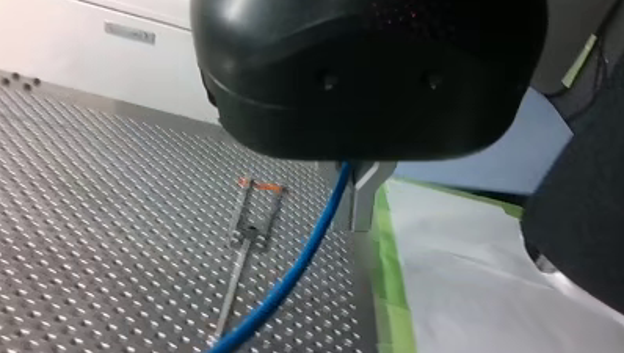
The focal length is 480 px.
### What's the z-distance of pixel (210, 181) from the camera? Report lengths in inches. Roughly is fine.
Roughly 25 inches.

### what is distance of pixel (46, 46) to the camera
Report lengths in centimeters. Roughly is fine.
The depth is 116 centimeters.

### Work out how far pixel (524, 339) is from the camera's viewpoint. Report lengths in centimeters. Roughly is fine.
The depth is 55 centimeters.

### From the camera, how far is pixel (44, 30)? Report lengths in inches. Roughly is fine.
45 inches.

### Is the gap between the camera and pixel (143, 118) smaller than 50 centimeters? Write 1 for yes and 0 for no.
0

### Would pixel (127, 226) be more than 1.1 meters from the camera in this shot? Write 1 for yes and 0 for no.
0

